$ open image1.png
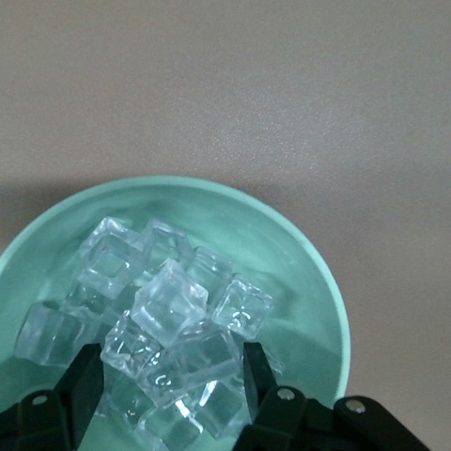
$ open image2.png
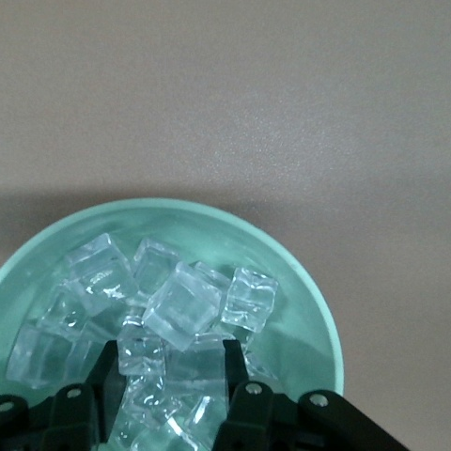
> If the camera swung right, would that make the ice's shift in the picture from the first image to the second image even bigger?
No
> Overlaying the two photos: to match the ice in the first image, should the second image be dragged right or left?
Left
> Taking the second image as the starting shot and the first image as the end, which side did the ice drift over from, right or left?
Right
